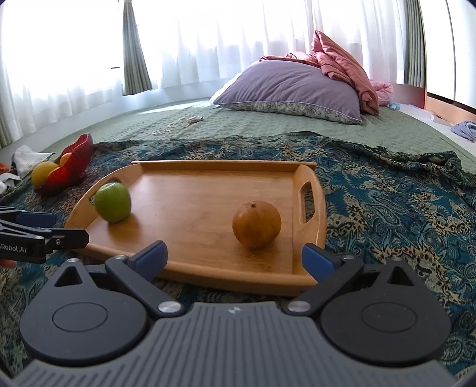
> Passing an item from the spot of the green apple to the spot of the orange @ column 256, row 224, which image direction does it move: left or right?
right
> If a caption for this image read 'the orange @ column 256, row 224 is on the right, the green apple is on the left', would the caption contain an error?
no
